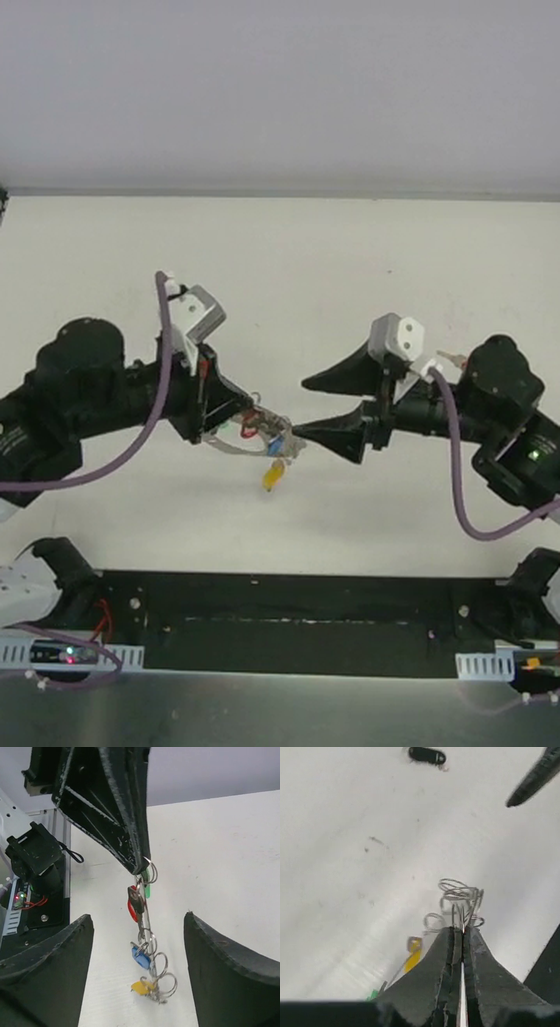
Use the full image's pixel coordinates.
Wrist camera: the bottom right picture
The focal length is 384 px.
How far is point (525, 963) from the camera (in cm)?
43.4
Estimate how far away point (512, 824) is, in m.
0.480
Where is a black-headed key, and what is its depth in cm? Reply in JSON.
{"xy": [427, 756], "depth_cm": 46.9}
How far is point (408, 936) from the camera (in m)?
0.403
